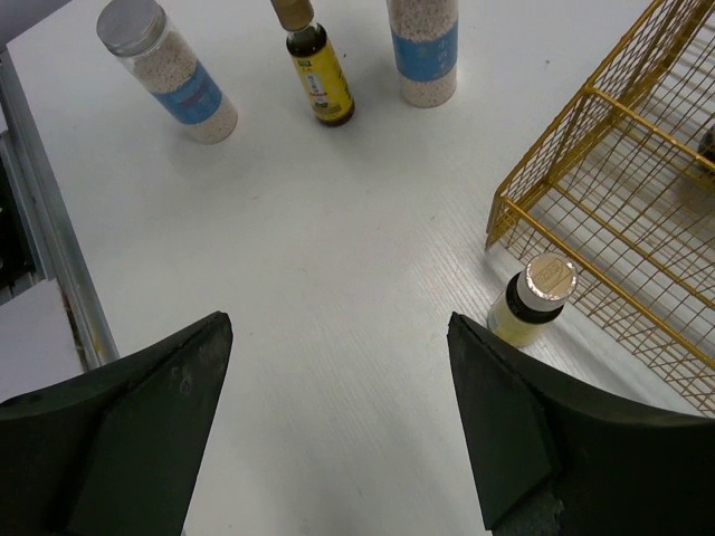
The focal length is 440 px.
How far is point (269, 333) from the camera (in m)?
0.420
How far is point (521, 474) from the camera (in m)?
0.085
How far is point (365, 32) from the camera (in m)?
0.496
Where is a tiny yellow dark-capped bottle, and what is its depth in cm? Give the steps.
Pixel: (308, 45)
Opposite edges: (295, 67), (333, 51)
Apparent size = sqrt((333 - 295)^2 + (67 - 51)^2) = 41 px
Actual size: about 3.7 cm
Distance from the camera = focal length * actual size / apparent size = 440 * 3.7 / 41 = 39.7 cm
